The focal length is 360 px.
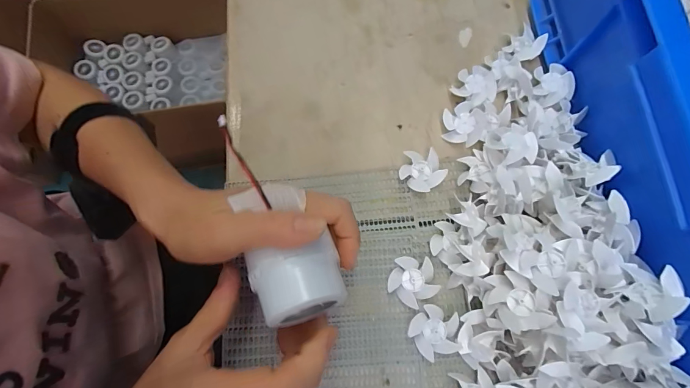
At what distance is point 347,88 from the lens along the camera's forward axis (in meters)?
0.338

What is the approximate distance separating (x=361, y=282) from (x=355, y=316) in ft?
0.088

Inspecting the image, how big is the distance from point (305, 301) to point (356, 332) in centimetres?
11.7

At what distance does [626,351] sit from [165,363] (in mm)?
281

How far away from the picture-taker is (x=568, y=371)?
0.231 metres

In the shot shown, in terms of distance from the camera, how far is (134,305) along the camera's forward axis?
36.9cm

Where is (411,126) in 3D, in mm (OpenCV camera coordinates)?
(62, -62, 328)

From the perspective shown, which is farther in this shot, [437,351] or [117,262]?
[117,262]

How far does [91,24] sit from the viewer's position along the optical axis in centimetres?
92.9

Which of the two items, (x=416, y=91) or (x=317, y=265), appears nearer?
(x=317, y=265)

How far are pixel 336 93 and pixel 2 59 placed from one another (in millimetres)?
249

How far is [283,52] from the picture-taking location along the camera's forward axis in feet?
1.146

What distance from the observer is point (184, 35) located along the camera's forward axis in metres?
1.010

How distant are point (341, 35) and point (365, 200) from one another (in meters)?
0.172

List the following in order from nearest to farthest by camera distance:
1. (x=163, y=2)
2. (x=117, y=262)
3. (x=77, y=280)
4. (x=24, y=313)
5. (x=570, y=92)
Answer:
(x=24, y=313), (x=77, y=280), (x=570, y=92), (x=117, y=262), (x=163, y=2)

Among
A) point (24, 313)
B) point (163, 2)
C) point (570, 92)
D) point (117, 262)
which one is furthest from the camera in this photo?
point (163, 2)

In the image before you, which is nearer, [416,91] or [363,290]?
[363,290]

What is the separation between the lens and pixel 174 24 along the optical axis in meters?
0.972

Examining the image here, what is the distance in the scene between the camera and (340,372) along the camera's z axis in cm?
27.8

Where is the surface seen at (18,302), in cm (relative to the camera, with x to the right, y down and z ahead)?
(-19.6, 6.5, 21.3)

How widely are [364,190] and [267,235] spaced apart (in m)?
0.147

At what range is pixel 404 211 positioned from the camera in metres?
0.310

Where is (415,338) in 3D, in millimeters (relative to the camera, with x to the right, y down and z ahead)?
(55, 113, 277)
